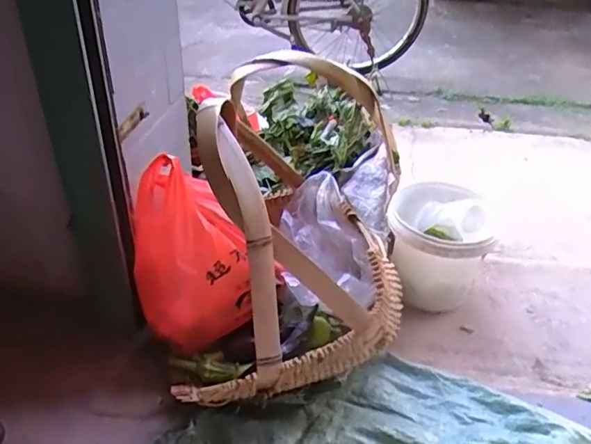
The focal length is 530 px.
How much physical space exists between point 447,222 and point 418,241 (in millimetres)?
110

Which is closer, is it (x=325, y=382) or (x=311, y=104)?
(x=325, y=382)

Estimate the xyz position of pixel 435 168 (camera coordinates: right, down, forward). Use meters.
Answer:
(0.416, -0.158, 1.564)

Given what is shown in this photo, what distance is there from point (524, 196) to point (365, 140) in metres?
0.55

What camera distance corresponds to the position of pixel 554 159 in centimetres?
166.9

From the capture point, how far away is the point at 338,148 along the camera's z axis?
111.8 cm

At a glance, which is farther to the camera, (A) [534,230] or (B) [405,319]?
(A) [534,230]

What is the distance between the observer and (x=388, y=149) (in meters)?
1.09

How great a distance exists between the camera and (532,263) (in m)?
1.19

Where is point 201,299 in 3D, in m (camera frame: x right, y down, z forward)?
(-0.145, 0.119, 0.812)

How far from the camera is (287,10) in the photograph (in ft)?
7.05

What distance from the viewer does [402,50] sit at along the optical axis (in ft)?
7.82

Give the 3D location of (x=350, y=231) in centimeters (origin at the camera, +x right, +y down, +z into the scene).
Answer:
(9.6, 1.6, 92.0)

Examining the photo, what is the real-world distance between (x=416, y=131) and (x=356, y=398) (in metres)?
1.24

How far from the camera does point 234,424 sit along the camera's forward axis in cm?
76.8

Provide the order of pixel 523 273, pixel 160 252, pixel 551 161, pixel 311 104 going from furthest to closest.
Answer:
pixel 551 161, pixel 311 104, pixel 523 273, pixel 160 252

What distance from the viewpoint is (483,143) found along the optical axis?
1738mm

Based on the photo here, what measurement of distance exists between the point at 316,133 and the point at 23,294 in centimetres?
67.9

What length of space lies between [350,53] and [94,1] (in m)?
1.88

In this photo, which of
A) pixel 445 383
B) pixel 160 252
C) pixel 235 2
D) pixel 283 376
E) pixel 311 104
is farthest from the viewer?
pixel 235 2

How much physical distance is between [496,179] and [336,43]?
1110 millimetres

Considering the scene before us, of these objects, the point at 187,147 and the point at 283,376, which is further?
the point at 187,147

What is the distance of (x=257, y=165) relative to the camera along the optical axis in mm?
1153
